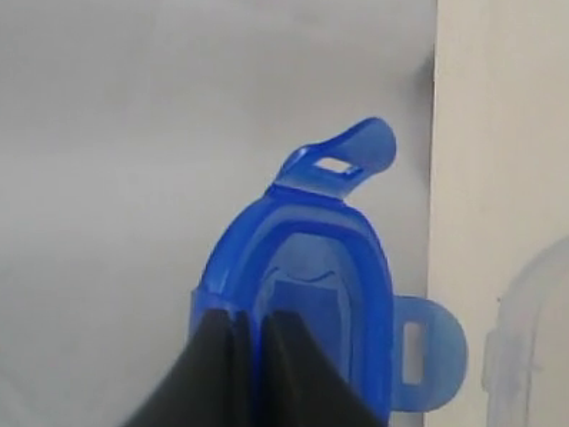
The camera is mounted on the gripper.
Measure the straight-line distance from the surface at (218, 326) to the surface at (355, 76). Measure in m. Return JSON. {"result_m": 0.333}
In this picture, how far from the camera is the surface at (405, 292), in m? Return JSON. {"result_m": 0.445}
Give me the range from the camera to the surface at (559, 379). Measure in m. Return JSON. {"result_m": 0.365}
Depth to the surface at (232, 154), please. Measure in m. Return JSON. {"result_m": 0.388}
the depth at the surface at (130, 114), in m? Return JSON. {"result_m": 0.363}
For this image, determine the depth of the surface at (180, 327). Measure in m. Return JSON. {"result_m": 0.373}
